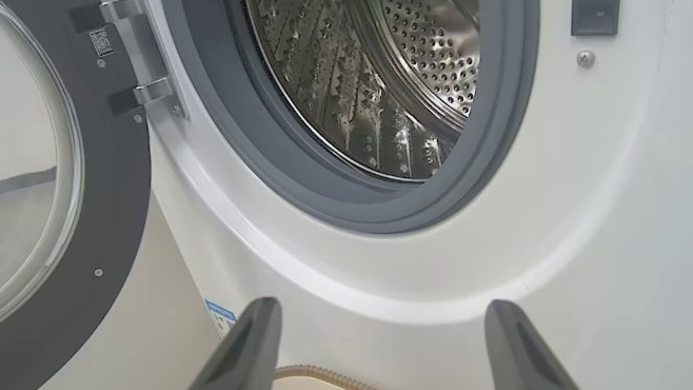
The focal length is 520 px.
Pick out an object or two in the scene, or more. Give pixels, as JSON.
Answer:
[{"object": "open door", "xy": [106, 200]}]

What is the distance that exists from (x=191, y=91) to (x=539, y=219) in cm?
33.2

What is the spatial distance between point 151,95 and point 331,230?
0.680ft

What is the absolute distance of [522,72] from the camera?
28.0 cm

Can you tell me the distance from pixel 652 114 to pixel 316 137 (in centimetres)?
33.9

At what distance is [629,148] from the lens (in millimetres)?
251

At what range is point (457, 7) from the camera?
2.004 ft

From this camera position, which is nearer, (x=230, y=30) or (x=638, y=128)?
(x=638, y=128)

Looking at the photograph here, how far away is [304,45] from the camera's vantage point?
0.608 meters

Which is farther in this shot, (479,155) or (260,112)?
(260,112)

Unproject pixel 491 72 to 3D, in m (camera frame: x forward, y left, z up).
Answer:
(0.287, -0.080, 0.067)

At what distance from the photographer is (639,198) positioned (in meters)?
0.251

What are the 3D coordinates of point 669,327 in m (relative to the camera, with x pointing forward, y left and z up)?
(0.271, -0.178, -0.073)

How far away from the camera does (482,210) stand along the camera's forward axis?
1.126ft

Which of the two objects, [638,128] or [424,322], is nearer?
[638,128]

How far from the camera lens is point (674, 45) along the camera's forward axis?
0.700 feet

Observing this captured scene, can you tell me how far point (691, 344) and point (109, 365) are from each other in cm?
77.2

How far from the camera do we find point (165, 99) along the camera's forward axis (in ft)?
1.671
